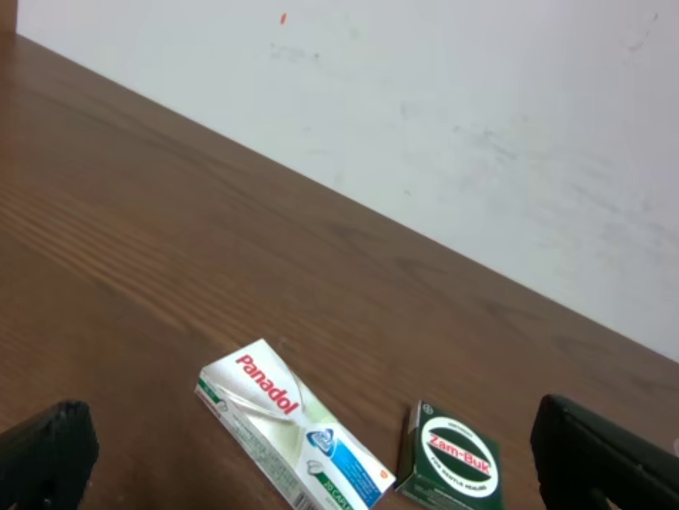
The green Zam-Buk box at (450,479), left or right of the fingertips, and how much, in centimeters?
9.0 centimeters right to line up with the green Zam-Buk box at (450,479).

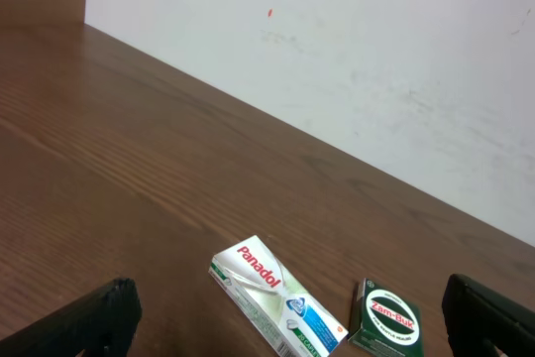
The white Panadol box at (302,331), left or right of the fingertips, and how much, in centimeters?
1.5 centimeters right to line up with the white Panadol box at (302,331).

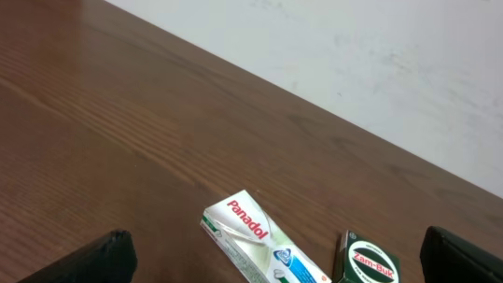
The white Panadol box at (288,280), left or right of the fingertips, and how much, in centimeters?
1.5 centimeters right to line up with the white Panadol box at (288,280).

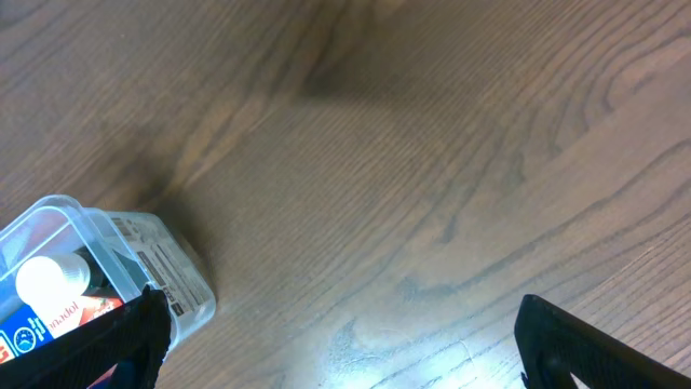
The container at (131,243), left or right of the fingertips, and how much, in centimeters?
15.0 centimeters left to line up with the container at (131,243).

